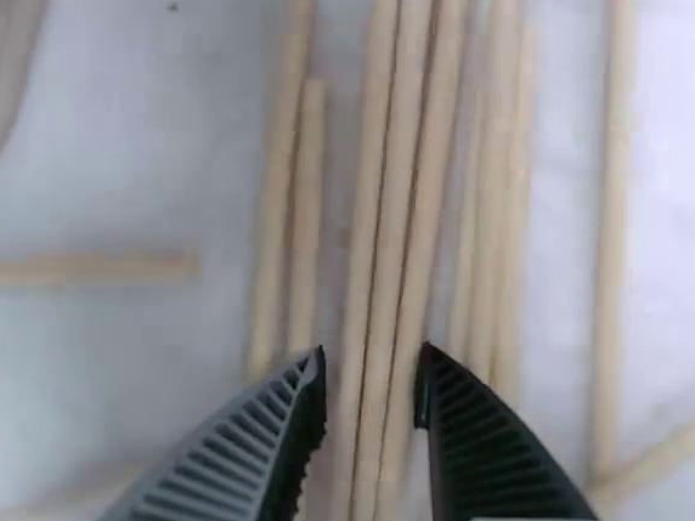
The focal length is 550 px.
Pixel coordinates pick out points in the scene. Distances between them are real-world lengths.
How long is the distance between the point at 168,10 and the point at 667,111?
0.104 meters

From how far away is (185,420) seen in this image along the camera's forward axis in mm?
144

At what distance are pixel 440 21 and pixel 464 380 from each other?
0.240 feet

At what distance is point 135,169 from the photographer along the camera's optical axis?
127mm

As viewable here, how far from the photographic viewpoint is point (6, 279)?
13.8cm

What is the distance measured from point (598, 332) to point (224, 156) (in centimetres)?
9.4

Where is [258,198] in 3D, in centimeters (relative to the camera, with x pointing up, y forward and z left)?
(1.4, 12.6, 2.0)

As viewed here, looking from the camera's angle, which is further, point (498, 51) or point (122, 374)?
point (122, 374)

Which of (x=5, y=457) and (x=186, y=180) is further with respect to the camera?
(x=5, y=457)

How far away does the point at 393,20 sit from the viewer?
0.112 metres

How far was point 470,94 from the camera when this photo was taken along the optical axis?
115 millimetres

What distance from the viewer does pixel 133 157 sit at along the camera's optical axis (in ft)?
0.414

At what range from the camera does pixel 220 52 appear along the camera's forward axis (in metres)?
0.117

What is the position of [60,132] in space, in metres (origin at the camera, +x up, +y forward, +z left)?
(0.029, 0.126, 0.065)

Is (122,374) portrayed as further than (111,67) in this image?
Yes

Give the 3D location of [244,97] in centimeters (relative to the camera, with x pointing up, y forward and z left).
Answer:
(3.5, 12.0, 2.2)

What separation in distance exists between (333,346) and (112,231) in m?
0.059

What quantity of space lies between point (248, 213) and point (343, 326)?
0.034m

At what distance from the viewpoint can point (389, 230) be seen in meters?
0.117

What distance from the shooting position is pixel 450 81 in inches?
4.45

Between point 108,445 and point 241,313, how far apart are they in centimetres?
5.5
